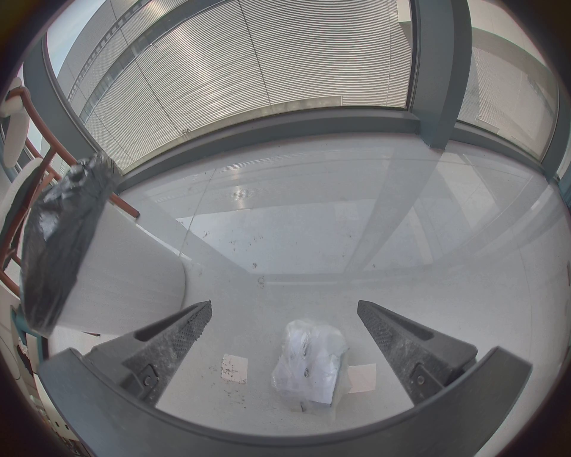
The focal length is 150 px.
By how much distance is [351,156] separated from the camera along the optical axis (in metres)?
0.33

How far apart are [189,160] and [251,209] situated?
0.40 metres

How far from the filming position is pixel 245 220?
11.53 inches

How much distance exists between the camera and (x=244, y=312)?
0.20 m

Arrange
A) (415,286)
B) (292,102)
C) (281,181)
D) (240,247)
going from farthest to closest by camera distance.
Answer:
(292,102) → (281,181) → (240,247) → (415,286)

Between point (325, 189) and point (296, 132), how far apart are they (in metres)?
0.23

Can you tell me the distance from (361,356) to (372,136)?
49.4cm

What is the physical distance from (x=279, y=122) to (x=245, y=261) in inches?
15.23

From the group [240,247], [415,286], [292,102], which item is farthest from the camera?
[292,102]

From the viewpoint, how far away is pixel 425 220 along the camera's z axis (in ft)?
0.69

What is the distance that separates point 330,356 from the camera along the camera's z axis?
10.7 cm

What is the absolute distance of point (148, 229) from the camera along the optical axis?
36.1cm

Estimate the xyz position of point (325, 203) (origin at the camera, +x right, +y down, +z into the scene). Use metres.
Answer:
(0.075, -0.047, 0.273)

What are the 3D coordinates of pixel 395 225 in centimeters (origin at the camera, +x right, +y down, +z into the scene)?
(18.2, -0.6, 22.0)

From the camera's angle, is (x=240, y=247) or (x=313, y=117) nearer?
(x=240, y=247)

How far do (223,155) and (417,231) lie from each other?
545mm

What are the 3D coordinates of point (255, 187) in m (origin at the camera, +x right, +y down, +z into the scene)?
(-0.064, -0.093, 0.336)

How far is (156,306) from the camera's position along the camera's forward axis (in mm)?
166

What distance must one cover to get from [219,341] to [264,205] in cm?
24.8

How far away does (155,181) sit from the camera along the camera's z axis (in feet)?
1.69

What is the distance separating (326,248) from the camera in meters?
0.23

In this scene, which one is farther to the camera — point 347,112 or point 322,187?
point 347,112

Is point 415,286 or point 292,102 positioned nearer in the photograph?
point 415,286
